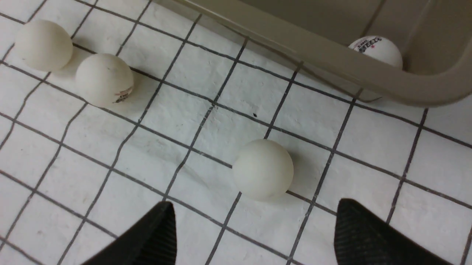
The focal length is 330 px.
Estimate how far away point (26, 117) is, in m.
0.27
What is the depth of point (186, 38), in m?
0.28
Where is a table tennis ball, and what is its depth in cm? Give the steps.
Pixel: (263, 166)
Edge pixels: (250, 198), (276, 143)
Size in pixels = √((276 − 250)² + (198 − 143)²) = 61 px
Physical size ≈ 3.9 cm
Depth = focal length × physical size ÷ size in pixels = 330 × 3.9 ÷ 61 = 21.1 cm
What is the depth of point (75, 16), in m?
0.30
